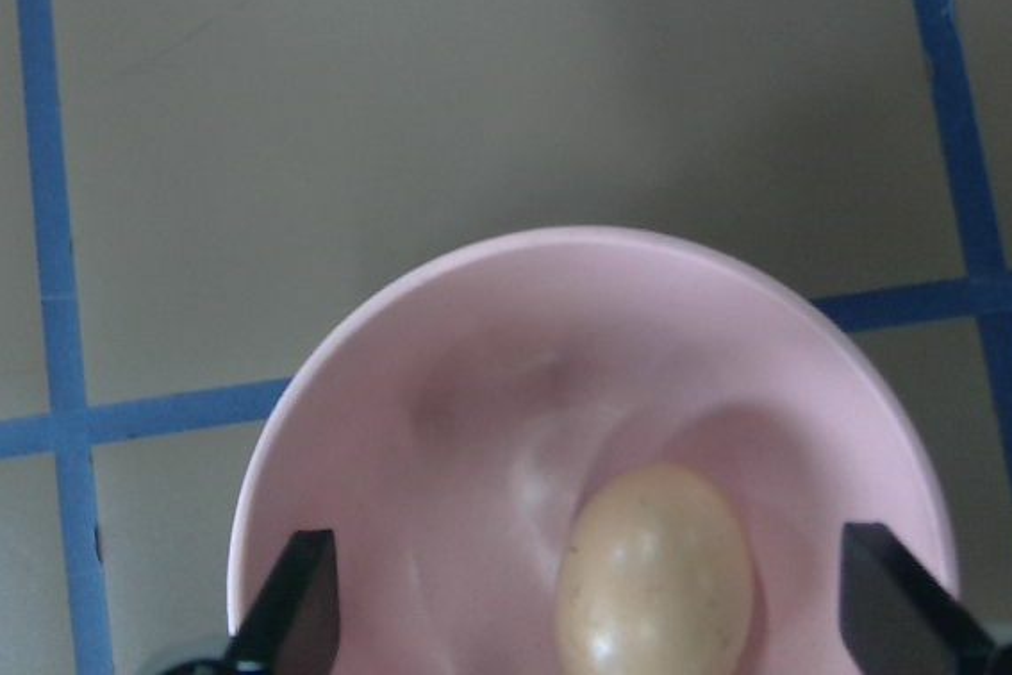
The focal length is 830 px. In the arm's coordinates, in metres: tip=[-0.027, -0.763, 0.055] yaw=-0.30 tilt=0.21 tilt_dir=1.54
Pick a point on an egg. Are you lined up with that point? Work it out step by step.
Egg: at (655, 577)
Where the gripper would land: (579, 514)
Gap right in the image ≈ 0.016 m
Gap up in the image ≈ -0.012 m
Image right, in the arm's axes = (cos(yaw), sin(yaw)) = (cos(-0.30), sin(-0.30)) = (0.955, -0.296)
Image up, in the arm's axes = (-sin(yaw), cos(yaw)) = (0.296, 0.955)
Move = gap right × image right + gap up × image up = 0.016 × (0.955, -0.296) + (-0.012) × (0.296, 0.955) = (0.012, -0.016) m
New position = tip + move = (-0.027, -0.763) + (0.012, -0.016) = (-0.015, -0.779) m
Distance to move = √(0.012² + (-0.016)²) = 0.02000 m
Lined up (within 0.02 m)? 0.02000 ≥ 0.02, so no
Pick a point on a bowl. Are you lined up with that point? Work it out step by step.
Bowl: at (479, 356)
Where the gripper would land: (579, 514)
Gap right in the image ≈ -0.022 m
Gap up in the image ≈ 0.036 m
Image right, in the arm's axes = (cos(yaw), sin(yaw)) = (cos(-0.30), sin(-0.30)) = (0.955, -0.296)
Image up, in the arm's axes = (-sin(yaw), cos(yaw)) = (0.296, 0.955)
Move = gap right × image right + gap up × image up = -0.022 × (0.955, -0.296) + 0.036 × (0.296, 0.955) = (-0.010, 0.041) m
New position = tip + move = (-0.027, -0.763) + (-0.010, 0.041) = (-0.037, -0.722) m
Distance to move = √((-0.010)² + 0.041²) = 0.042 m
Lined up (within 0.02 m)? 0.042 ≥ 0.02, so no
